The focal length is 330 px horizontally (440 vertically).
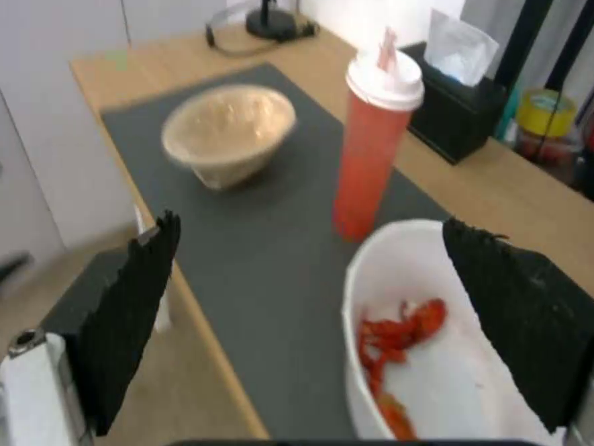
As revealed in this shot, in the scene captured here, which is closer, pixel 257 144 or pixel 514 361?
pixel 514 361

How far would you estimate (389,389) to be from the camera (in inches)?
13.92

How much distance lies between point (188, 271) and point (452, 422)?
0.338 m

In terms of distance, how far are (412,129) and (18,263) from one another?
141.6 centimetres

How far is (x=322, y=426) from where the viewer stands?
1.086 ft

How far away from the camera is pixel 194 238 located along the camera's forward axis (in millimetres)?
461

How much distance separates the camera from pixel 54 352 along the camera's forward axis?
2.56 inches

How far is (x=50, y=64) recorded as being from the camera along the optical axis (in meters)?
1.007

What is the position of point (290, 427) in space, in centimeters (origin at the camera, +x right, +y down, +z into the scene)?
(-0.6, 15.5, 32.8)

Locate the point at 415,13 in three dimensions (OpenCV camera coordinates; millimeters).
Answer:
(279, -371, 774)

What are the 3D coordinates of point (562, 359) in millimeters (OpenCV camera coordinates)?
(64, 25, 79)

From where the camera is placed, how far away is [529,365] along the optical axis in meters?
0.088

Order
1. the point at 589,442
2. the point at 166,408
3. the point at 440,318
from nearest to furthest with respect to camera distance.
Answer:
the point at 589,442 → the point at 440,318 → the point at 166,408

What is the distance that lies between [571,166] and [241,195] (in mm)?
851

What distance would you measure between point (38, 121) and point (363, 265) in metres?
1.198

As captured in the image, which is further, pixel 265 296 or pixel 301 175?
pixel 301 175

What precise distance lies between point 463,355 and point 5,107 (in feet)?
4.274

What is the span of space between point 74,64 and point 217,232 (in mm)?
528

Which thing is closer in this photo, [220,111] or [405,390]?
[405,390]

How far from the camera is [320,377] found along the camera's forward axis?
0.360 m

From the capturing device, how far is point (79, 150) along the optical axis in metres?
1.171

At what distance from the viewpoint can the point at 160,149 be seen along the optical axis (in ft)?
1.871

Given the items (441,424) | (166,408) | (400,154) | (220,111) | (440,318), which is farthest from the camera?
(166,408)
